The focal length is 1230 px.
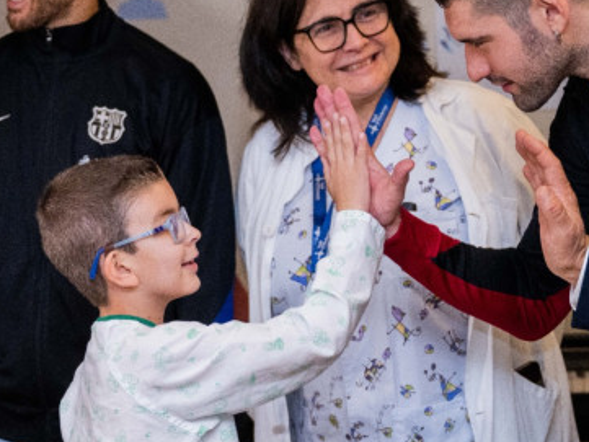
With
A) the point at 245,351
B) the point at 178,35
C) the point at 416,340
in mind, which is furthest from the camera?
the point at 178,35

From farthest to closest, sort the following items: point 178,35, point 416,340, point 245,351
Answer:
point 178,35
point 416,340
point 245,351

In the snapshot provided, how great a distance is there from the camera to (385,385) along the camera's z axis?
237 centimetres

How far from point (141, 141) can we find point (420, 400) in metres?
0.78

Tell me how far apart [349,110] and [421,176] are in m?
0.41

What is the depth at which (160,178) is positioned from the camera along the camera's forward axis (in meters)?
2.14

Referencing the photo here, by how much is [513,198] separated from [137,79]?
31.9 inches

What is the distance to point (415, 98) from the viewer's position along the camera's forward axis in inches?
99.6

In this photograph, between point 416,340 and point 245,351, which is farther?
point 416,340

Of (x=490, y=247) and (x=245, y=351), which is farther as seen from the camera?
(x=490, y=247)

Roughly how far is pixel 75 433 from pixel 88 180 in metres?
0.43

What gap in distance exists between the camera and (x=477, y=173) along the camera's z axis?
2444 mm

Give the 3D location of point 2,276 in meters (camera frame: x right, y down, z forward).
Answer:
(-0.60, 0.11, 2.56)

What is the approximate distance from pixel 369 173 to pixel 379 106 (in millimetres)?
392

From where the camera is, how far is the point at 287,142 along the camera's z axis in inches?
101

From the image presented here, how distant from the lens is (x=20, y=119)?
8.54 feet

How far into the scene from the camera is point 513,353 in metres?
2.45

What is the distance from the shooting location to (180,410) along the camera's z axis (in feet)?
6.38

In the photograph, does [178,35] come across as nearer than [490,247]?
No

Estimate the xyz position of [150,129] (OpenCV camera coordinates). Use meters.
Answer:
(-0.30, -0.19, 2.57)

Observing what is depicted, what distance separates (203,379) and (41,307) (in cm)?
71

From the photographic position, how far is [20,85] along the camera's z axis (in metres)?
2.63

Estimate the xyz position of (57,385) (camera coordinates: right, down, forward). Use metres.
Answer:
(-0.48, 0.34, 2.53)
